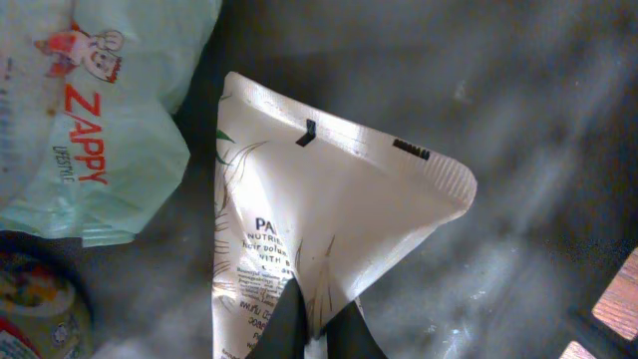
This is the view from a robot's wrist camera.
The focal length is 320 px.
Does the ray from the fingers go within 2 inches of the packet seen at (335, 194)?
yes

Shift the hand to face the green-lidded jar seen at (45, 317): how much over and up or down? A rough figure will do. Write numbers in words.
left by four inches, then down by one inch

Distance of the green-lidded jar seen at (45, 317) from the lens? A rough figure will do. Write numbers in words.
four inches

